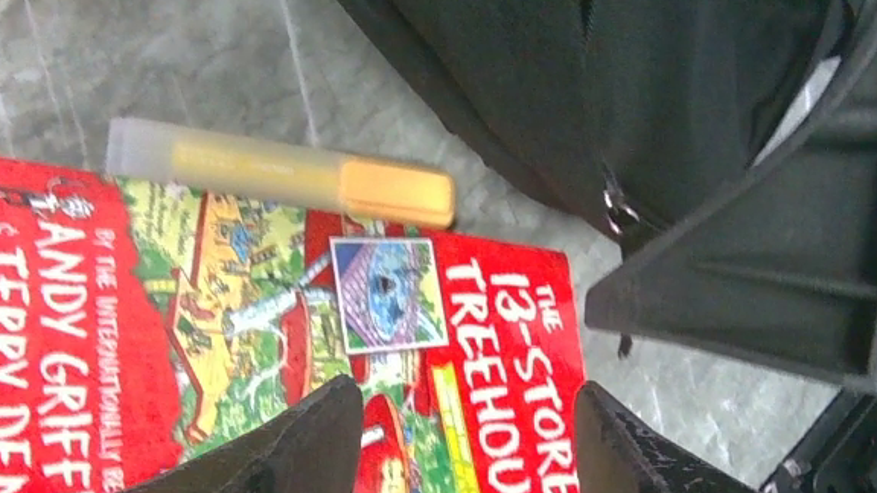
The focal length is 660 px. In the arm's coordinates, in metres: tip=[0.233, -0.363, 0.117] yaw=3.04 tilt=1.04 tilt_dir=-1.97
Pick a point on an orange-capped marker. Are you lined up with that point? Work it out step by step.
Orange-capped marker: pixel (293, 178)
Where the gripper would land if lowered vertically: (377, 386)
Offset right in the image ≈ -0.025 m
Offset up in the image ≈ 0.069 m
Image right, in the arm's axes = (cos(yaw), sin(yaw)) = (cos(3.04), sin(3.04)) = (-0.995, 0.101)
Image up, in the arm's axes = (-sin(yaw), cos(yaw)) = (-0.101, -0.995)
Move = offset right * image right + offset up * image up = -0.025 * (-0.995, 0.101) + 0.069 * (-0.101, -0.995) = (0.018, -0.071) m
New position = tip + move = (0.233, -0.363) + (0.018, -0.071) = (0.251, -0.434) m
Length of the move = sqrt(0.018^2 + (-0.071)^2) = 0.073 m
Lined up (within 0.02 m)? 0.073 >= 0.02, so no
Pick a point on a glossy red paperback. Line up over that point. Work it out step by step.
Glossy red paperback: pixel (230, 329)
Where the gripper would land if lowered vertically: (377, 386)
Offset right in the image ≈ -0.045 m
Offset up in the image ≈ 0.016 m
Image right, in the arm's axes = (cos(yaw), sin(yaw)) = (cos(3.04), sin(3.04)) = (-0.995, 0.101)
Image up, in the arm's axes = (-sin(yaw), cos(yaw)) = (-0.101, -0.995)
Move = offset right * image right + offset up * image up = -0.045 * (-0.995, 0.101) + 0.016 * (-0.101, -0.995) = (0.043, -0.020) m
New position = tip + move = (0.233, -0.363) + (0.043, -0.020) = (0.276, -0.383) m
Length of the move = sqrt(0.043^2 + (-0.020)^2) = 0.047 m
Lined up already (within 0.02 m)? 0.047 >= 0.02, so no
